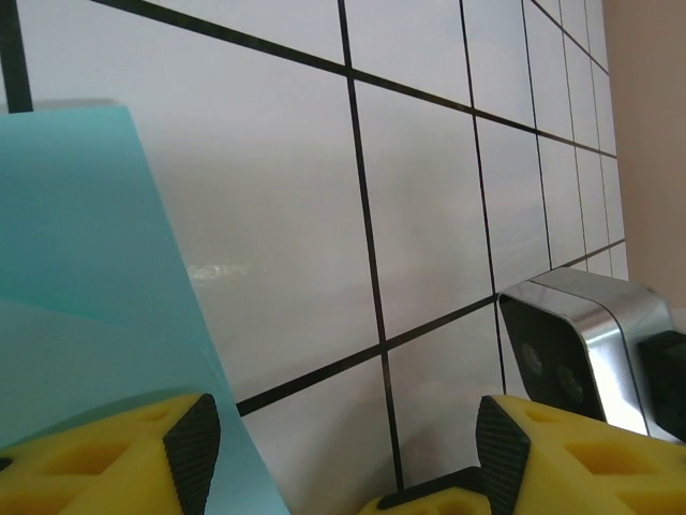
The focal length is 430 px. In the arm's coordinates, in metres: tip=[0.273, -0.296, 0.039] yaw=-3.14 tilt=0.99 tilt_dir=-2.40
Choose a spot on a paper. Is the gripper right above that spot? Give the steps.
Paper: pixel (87, 279)
Spot straight below the gripper: (259, 396)
Error right in the picture ≈ -0.045 m
Error up in the picture ≈ 0.029 m
Picture right, in the arm's axes = (cos(yaw), sin(yaw)) = (cos(-3.14), sin(-3.14)) = (-1.000, -0.002)
Picture up, in the arm's axes = (-sin(yaw), cos(yaw)) = (0.002, -1.000)
Move = error right * picture right + error up * picture up = -0.045 * (-1.000, -0.002) + 0.029 * (0.002, -1.000) = (0.045, -0.029) m
Goal = tip + move = (0.273, -0.296) + (0.045, -0.029) = (0.318, -0.325) m
Distance to move = sqrt(0.045^2 + (-0.029)^2) = 0.054 m
Lined up (within 0.02 m)? 0.054 >= 0.02, so no
